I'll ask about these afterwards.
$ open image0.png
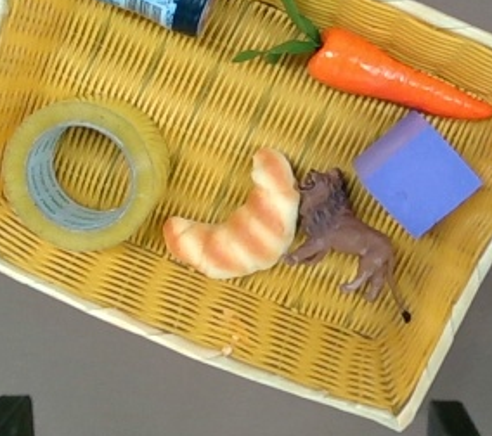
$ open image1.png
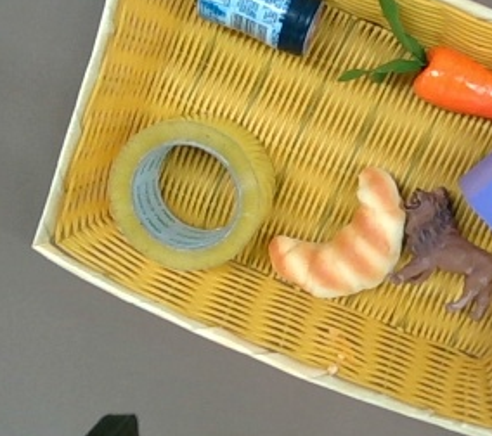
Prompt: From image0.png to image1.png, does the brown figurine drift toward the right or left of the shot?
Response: Right.

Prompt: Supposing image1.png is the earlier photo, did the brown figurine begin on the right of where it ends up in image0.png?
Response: Yes.

